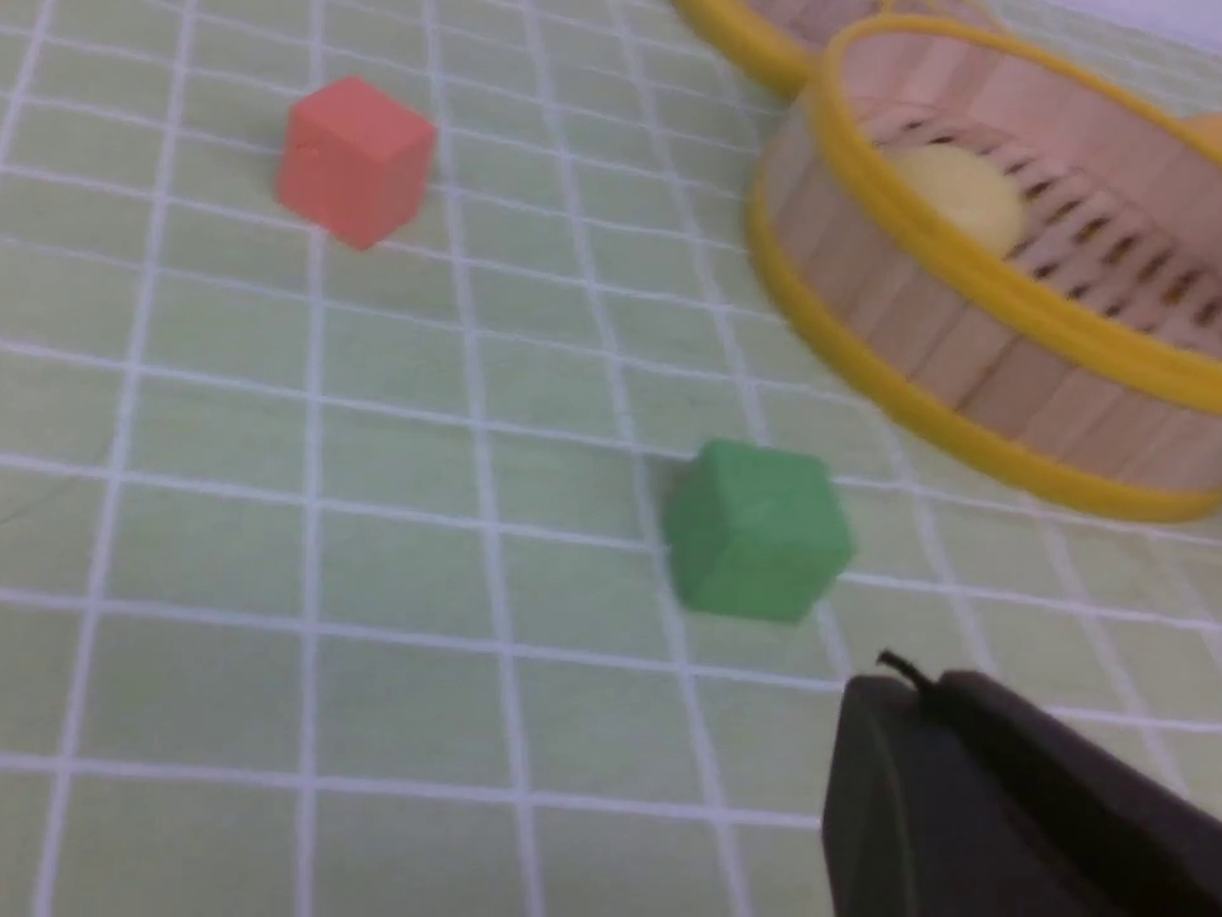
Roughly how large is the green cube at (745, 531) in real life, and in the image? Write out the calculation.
Physical span ≈ 5.3 cm
Opposite edges: (664, 518), (855, 549)
Apparent span = √((855 − 664)² + (549 − 518)²) = 193 px
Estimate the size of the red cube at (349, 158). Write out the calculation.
Physical span ≈ 5.1 cm
Opposite edges: (289, 122), (420, 201)
Apparent span = √((420 − 289)² + (201 − 122)²) = 153 px
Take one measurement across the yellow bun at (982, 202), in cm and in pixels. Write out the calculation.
Physical span ≈ 4.8 cm
Opposite edges: (916, 148), (1023, 235)
Apparent span = √((1023 − 916)² + (235 − 148)²) = 138 px
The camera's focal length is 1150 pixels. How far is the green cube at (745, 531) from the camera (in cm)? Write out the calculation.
Distance = focal length × physical span ÷ apparent span = 1150 × 5.3 ÷ 193 = 31.6 cm
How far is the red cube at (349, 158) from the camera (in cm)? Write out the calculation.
Distance = focal length × physical span ÷ apparent span = 1150 × 5.1 ÷ 153 = 38.3 cm
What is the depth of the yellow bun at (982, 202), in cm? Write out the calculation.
Distance = focal length × physical span ÷ apparent span = 1150 × 4.8 ÷ 138 = 40.0 cm
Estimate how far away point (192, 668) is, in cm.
25.5
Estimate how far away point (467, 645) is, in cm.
28.1
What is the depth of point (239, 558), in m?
0.279
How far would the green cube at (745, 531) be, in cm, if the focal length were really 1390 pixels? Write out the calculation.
Distance = focal length × physical span ÷ apparent span = 1390 × 5.3 ÷ 193 = 38.2 cm
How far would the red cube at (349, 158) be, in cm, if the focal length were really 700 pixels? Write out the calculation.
Distance = focal length × physical span ÷ apparent span = 700 × 5.1 ÷ 153 = 23.3 cm
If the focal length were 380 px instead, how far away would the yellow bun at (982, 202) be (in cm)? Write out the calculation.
Distance = focal length × physical span ÷ apparent span = 380 × 4.8 ÷ 138 = 13.2 cm
